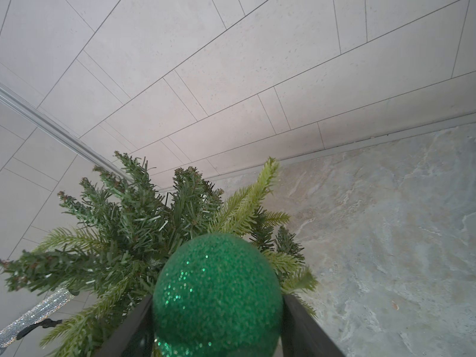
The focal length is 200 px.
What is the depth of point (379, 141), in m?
0.432
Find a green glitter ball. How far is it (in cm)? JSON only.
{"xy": [217, 298], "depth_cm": 7.2}
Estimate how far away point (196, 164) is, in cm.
68.3
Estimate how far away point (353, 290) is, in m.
0.338
